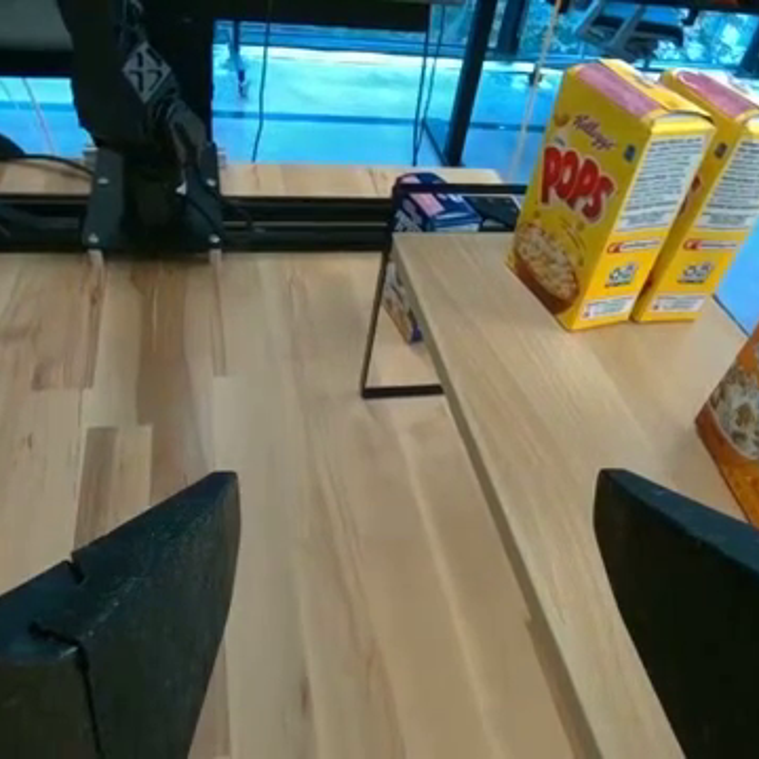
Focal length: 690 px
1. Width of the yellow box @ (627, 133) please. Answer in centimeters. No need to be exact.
approximately 8cm
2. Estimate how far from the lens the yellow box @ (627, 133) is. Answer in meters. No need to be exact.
approximately 0.32m
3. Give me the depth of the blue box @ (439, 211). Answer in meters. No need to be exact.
approximately 0.52m
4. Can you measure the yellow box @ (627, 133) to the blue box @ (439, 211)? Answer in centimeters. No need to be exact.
approximately 21cm
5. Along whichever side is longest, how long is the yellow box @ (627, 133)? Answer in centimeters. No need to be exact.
approximately 13cm
